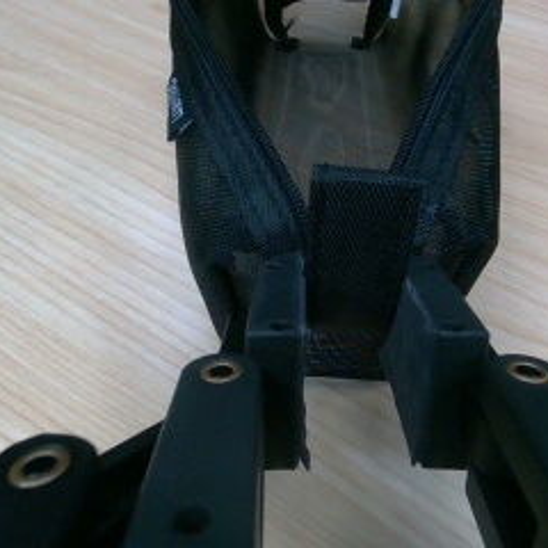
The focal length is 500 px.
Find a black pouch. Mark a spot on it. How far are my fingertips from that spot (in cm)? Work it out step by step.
Where the fingertips would meet: at (335, 302), depth ≈ 11.2 cm
Black pouch: at (334, 129), depth ≈ 22.0 cm
Ahead = object depth − fingertip depth = 22.0 − 11.2 = 10.8 cm
Right of the fingertips ≈ 0.8 cm
Down from the fingertips ≈ -7.0 cm
Distance = √(ahead² + right² + down²) = √(10.8² + 0.8² + (-7.0)²) = 12.9 cm
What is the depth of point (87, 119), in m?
0.227
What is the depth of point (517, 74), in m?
0.252
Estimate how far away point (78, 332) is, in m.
0.160
